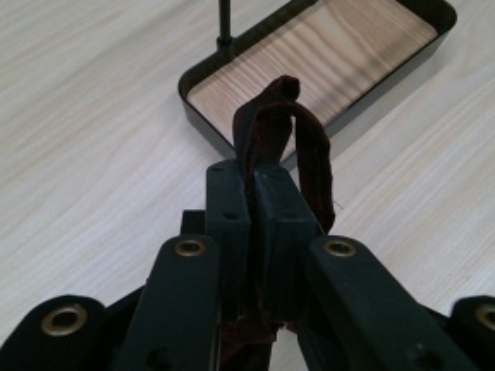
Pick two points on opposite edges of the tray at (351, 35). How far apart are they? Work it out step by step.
True span ≈ 21.2 cm
Edge pixels: (188, 113), (451, 8)
Span in pixels = sqrt((451 - 188)^2 + (113 - 8)^2) = 283 px
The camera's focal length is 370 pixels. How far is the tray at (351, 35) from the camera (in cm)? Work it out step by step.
Distance from the camera = focal length * true span / span in pixels = 370 * 21.2 / 283 = 27.7 cm
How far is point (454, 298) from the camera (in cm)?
22.6
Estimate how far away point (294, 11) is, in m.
0.30
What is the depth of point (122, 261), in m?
0.25
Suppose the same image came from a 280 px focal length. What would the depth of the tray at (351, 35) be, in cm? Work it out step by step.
Distance from the camera = focal length * true span / span in pixels = 280 * 21.2 / 283 = 21.0 cm
